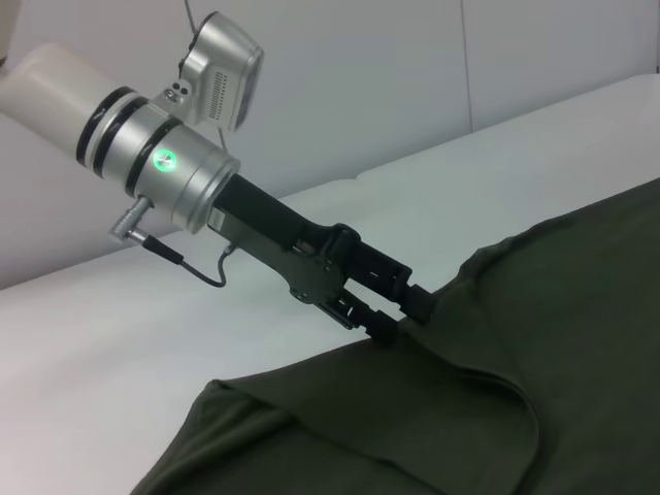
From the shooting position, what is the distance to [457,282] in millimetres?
509

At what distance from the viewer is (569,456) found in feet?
1.089

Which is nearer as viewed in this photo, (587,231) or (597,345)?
(597,345)

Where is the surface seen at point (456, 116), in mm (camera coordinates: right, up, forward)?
(181, 202, 948)

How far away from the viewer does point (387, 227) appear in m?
0.674

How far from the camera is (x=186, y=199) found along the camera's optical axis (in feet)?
1.345

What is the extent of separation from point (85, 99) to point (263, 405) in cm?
22.6

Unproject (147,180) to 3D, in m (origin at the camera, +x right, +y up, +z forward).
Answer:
(-0.123, 0.045, 0.409)

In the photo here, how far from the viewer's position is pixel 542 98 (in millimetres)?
1011

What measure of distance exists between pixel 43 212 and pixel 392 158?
47.2 cm

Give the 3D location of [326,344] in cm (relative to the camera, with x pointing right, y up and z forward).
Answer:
(-0.8, -7.4, 48.2)

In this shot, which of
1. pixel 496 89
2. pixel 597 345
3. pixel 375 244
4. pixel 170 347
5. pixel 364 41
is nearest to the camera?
pixel 597 345

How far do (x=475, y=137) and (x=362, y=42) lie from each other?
8.70 inches

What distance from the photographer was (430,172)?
815mm

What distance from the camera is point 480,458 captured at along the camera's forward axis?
0.340 meters

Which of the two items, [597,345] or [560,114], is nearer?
[597,345]

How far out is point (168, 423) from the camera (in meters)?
0.429

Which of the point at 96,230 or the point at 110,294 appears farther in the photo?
the point at 96,230

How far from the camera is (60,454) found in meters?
0.420

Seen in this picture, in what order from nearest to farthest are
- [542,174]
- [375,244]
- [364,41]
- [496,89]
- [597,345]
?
[597,345] → [375,244] → [542,174] → [364,41] → [496,89]

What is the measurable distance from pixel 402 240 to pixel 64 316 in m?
0.342

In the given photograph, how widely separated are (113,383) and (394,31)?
597 mm

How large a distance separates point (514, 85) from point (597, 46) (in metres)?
0.167
